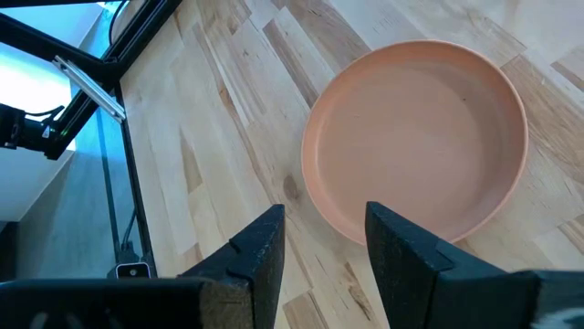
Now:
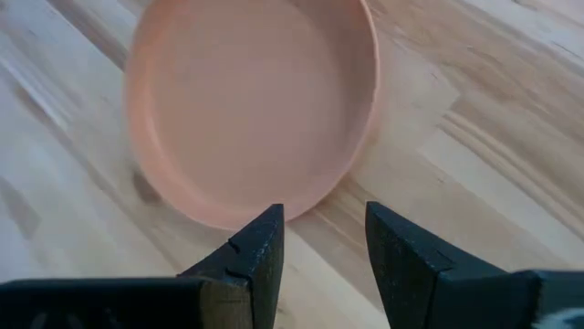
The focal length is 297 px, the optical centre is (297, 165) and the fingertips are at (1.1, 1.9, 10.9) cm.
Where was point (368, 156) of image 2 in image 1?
[489, 231]
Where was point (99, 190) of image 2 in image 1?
[256, 176]
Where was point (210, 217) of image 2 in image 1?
[342, 228]
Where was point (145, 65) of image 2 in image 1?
[329, 106]
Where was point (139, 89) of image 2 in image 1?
[315, 121]
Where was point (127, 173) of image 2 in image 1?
[282, 173]
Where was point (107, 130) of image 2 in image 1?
[278, 137]
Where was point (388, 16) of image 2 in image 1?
[539, 128]
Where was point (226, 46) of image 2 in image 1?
[394, 111]
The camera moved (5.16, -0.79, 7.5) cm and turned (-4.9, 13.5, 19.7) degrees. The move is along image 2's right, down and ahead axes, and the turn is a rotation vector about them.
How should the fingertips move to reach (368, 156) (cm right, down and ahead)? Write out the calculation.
Same point in image 1: (489, 231)
Lens distortion: small
With the camera's turn undone = (489, 231) rotated by (4.9, -13.5, -19.7) degrees = (407, 150)
Disparity in x = 407 - 368 = 39 px
Pixels from centre = 407 - 297 = 110 px
Depth = (focal length × move right - pixels from centre × move ahead) / disparity = (297 × 5.16 - 110 × 7.5) / 39 = (1532.52 - 825) / 39 = 707.52 / 39 = 18.1 cm
Right of the camera = (x - centre x) × depth / focal length = (368 - 297) × 18.1 / 297 = 4.3 cm
Down from the camera = (y - centre y) × depth / focal length = (156 - 165) × 18.1 / 297 = -0.5 cm
Offset = (right, down, depth) - fingertips = (4.3, -0.5, 18.1) - (1.1, 1.9, 10.9) = (3.2, -2.4, 7.2) cm
Would closing now pinch that exact spot? no
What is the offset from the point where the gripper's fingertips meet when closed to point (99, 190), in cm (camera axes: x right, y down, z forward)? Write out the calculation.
Same point in image 1: (256, 176)
Lens distortion: small
With the camera's turn undone = (256, 176) rotated by (4.9, -13.5, -19.7) degrees = (185, 177)
Disparity in x = 185 - 99 = 86 px
Pixels from centre = 185 - 297 = -112 px
Depth = (focal length × move right - pixels from centre × move ahead) / disparity = (297 × 5.16 - (-112) × 7.5) / 86 = (1532.52 - (-840)) / 86 = 2372.52 / 86 = 27.6 cm
Right of the camera ≈ -18.6 cm
Down from the camera ≈ 2.4 cm
Offset = (right, down, depth) - fingertips = (-18.6, 2.4, 27.6) - (1.1, 1.9, 10.9) = (-19.7, 0.5, 16.7) cm
Would closing now pinch that exact spot? no
